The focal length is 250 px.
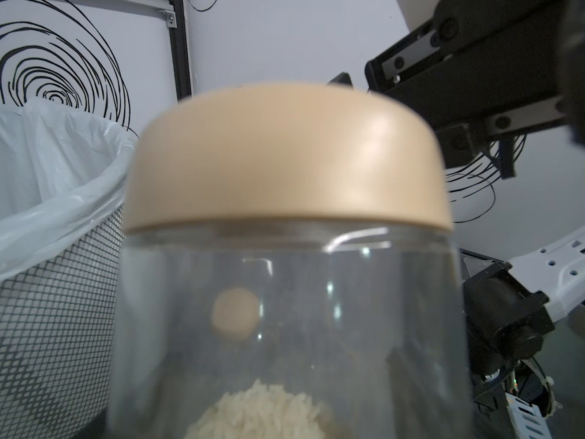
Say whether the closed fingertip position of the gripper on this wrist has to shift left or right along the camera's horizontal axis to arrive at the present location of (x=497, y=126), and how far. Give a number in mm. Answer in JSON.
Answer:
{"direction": "right", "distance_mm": 100}

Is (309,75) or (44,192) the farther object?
(309,75)

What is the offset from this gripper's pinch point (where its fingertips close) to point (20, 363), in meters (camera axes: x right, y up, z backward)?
(-0.126, -0.012, -0.016)

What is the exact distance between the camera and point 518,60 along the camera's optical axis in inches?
3.93

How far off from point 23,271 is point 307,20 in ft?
2.031

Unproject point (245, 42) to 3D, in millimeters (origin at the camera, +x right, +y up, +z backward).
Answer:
(-116, 401, -595)

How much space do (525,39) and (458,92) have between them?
0.084 feet

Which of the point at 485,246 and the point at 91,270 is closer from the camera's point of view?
the point at 91,270

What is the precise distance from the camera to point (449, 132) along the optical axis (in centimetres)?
12.5

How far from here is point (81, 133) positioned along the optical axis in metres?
0.209

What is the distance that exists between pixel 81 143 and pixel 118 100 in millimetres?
443

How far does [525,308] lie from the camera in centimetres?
28.0

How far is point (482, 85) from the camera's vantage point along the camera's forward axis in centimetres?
11.1

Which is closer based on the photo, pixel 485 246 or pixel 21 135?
pixel 21 135

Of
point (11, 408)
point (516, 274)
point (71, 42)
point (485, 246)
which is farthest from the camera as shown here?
point (485, 246)

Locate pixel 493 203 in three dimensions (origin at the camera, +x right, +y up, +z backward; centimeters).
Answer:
(43.7, 3.1, -54.6)

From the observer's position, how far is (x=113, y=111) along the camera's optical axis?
1.790 feet

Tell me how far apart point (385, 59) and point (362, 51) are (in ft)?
1.477

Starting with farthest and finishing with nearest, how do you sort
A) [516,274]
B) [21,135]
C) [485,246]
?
1. [485,246]
2. [516,274]
3. [21,135]

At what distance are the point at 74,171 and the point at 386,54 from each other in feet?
0.911

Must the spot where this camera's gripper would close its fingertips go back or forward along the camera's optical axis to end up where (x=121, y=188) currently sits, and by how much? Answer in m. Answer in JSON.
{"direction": "forward", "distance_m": 0.048}

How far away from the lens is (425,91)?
0.127 m

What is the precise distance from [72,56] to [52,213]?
55.3cm

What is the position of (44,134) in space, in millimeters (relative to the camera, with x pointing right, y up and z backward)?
(-225, 72, -215)

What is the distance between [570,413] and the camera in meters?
0.335

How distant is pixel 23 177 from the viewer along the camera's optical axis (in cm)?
22.6

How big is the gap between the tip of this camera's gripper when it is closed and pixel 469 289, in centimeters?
33.4
